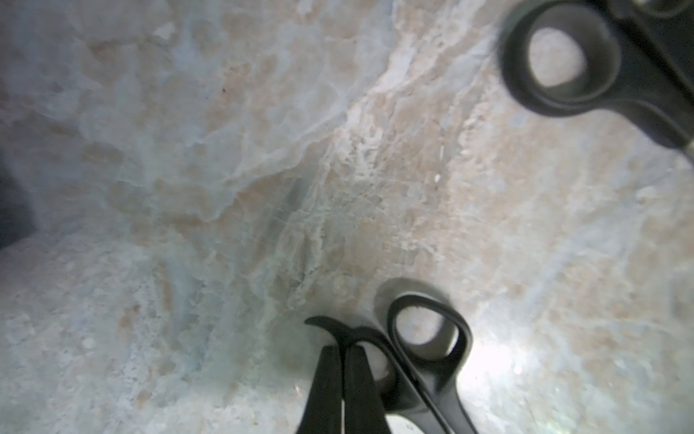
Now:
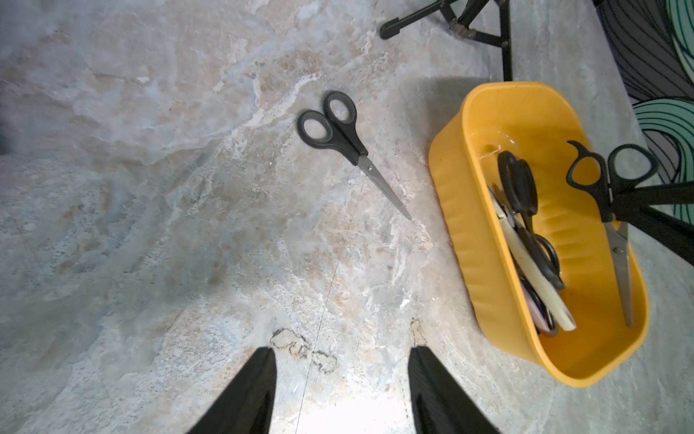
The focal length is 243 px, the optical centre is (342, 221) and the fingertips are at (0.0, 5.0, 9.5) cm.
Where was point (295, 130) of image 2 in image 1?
[496, 73]
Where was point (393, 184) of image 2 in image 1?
out of view
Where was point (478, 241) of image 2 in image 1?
out of view
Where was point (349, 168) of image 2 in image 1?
[644, 156]
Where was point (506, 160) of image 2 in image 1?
out of view
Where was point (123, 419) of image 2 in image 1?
out of view
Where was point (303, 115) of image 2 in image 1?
[529, 24]
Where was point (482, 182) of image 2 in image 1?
out of view
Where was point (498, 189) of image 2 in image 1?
out of view
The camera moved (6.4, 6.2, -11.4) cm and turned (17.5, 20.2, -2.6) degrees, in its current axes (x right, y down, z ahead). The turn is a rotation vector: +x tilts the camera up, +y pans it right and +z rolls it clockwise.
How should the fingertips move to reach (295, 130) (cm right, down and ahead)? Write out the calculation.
Same point in image 1: (496, 73)
Lens distortion: small
Corrected for the turn = (496, 73) rotated by (-17.5, -20.2, 2.6) degrees = (388, 177)
Disparity in x = 388 - 295 = 93 px
Pixels from centre = 388 - 342 = 46 px
Depth = (focal length · move right - pixels from centre · move ahead) / disparity = (243 · 6.4 - 46 · (-11.4)) / 93 = (1555.2 - (-524.4)) / 93 = 2079.6 / 93 = 22.4 cm
Right of the camera ≈ -4.3 cm
Down from the camera ≈ -7.8 cm
Offset = (right, down, depth) - fingertips = (-4.3, -7.8, 22.4) - (0.0, 5.0, 9.5) = (-4.3, -12.8, 12.9) cm
Would the fingertips close on that exact spot? no
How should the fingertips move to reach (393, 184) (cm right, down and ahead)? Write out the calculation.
Same point in image 1: out of view, so can't triangulate
Depth by eye ≈ 24.5 cm
Right of the camera ≈ 5.1 cm
Down from the camera ≈ -3.4 cm
Offset = (right, down, depth) - fingertips = (5.1, -3.4, 24.5) - (0.0, 5.0, 9.5) = (5.1, -8.4, 15.0) cm
Would the fingertips close on that exact spot? no
